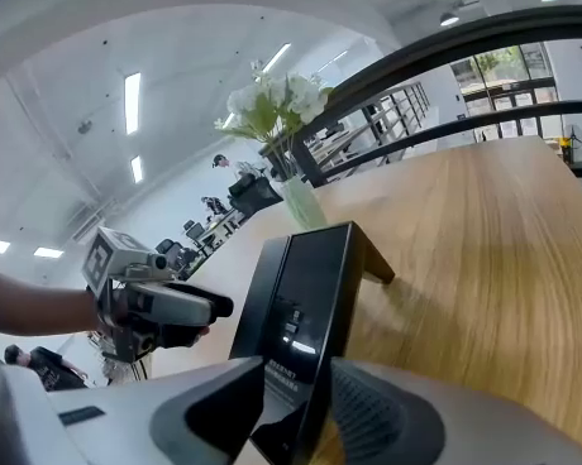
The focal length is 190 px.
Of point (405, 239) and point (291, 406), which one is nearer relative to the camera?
point (291, 406)

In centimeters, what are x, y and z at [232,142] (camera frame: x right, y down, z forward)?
(-169.1, -266.5, 531.7)

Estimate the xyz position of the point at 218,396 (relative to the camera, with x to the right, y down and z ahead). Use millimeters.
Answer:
(-29, 62, 54)

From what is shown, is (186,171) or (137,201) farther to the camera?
(186,171)

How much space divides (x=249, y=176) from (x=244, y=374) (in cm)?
231.6

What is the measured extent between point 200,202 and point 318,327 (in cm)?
526.0

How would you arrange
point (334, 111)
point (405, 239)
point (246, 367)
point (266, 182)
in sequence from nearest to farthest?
point (246, 367)
point (405, 239)
point (334, 111)
point (266, 182)

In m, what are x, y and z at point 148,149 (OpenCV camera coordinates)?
(-3.266, -2.027, 3.780)

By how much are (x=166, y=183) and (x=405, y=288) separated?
5.560 metres

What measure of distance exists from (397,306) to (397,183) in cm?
30.4

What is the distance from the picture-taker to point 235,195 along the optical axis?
2.132m

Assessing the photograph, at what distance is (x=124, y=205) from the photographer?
3.890 m

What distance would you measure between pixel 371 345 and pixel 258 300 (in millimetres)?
114

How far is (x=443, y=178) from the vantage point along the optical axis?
28.8 cm

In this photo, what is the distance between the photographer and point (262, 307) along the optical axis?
16.5 centimetres

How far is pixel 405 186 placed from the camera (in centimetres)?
34.7

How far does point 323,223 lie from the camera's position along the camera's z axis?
37.0cm

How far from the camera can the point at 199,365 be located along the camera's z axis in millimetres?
259

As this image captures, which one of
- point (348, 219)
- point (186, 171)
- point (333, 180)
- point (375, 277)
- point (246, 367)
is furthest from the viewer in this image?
point (186, 171)

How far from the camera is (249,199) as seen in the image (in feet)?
7.110

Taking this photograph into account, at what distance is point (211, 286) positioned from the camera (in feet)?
1.825

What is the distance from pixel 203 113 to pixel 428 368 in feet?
18.000

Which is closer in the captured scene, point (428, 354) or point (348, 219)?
point (428, 354)
